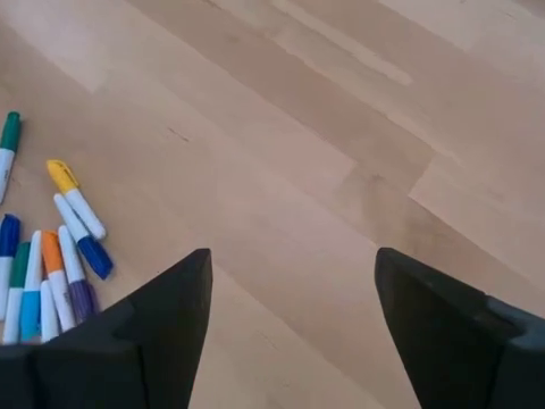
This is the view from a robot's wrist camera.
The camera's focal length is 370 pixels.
Prompt: Rotating the picture 90 degrees counterclockwise, which would sit farther right, the smooth white dry-erase marker @ (11,128) or the green-capped marker @ (24,248)?
Response: The green-capped marker

Prompt: Moving the smooth white dry-erase marker @ (11,128) the greatest distance sideways to touch a side border, which border, left or right, would it touch?
Response: Right

Prompt: If an object at the centre and the green-capped marker @ (24,248) were listed from left to right, would the green-capped marker @ (24,248) be listed before or after the centre object?
Response: Before

Prompt: If a pan meant to centre the green-capped marker @ (24,248) went the wrong way, which edge of the view would the green-capped marker @ (24,248) drift toward, right or left?
Response: Left

